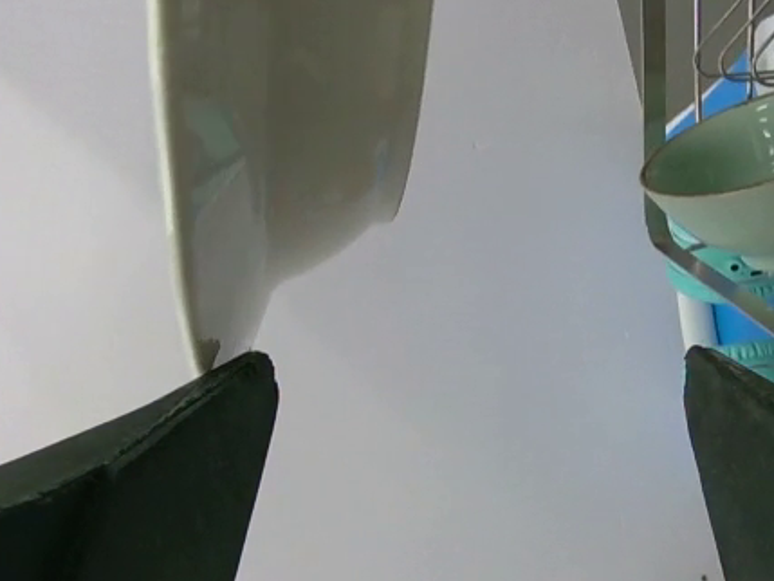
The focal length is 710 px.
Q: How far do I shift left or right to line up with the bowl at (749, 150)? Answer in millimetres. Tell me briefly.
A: From here, 144 millimeters to the right.
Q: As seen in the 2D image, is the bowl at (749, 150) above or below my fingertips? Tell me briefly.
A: The bowl at (749, 150) appears above the fingertips in the 2D image.
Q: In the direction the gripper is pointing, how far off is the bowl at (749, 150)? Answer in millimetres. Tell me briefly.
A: Around 214 millimeters forward.
